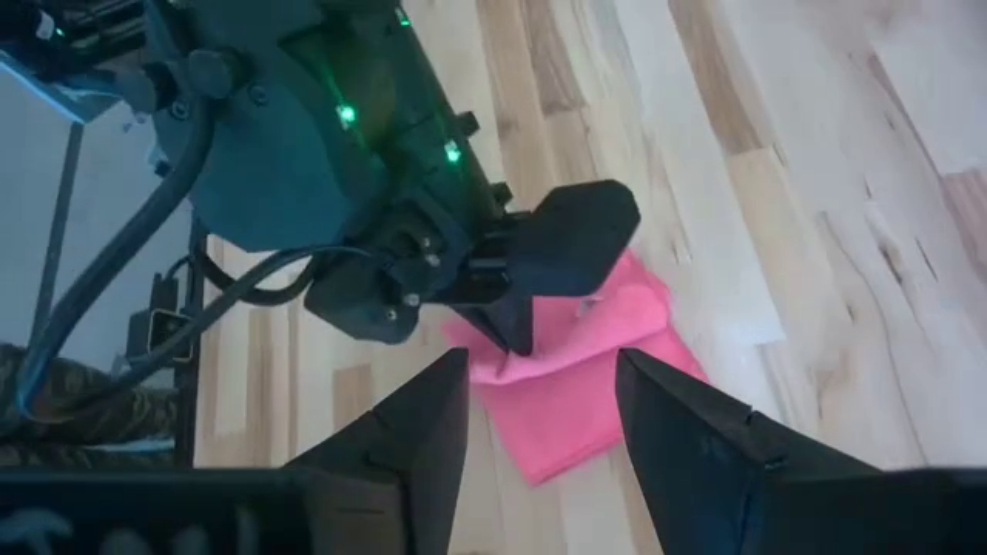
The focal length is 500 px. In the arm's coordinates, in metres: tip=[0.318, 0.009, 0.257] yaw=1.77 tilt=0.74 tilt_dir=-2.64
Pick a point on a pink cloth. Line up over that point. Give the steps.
Pink cloth: at (546, 390)
Going straight down, the gripper lands at: (609, 429)
Gap right in the picture ≈ -0.044 m
Gap up in the picture ≈ 0.028 m
Picture right, in the arm's axes = (cos(yaw), sin(yaw)) = (cos(1.77), sin(1.77)) = (-0.198, 0.980)
Picture up, in the arm's axes = (-sin(yaw), cos(yaw)) = (-0.980, -0.198)
Move = gap right * picture right + gap up * picture up = -0.044 * (-0.198, 0.980) + 0.028 * (-0.980, -0.198) = (-0.019, -0.049) m
Target = tip + move = (0.318, 0.009) + (-0.019, -0.049) = (0.299, -0.040) m
Length of the move = sqrt((-0.019)^2 + (-0.049)^2) = 0.053 m
Lined up before the move (within 0.02 m)? 0.053 >= 0.02, so no
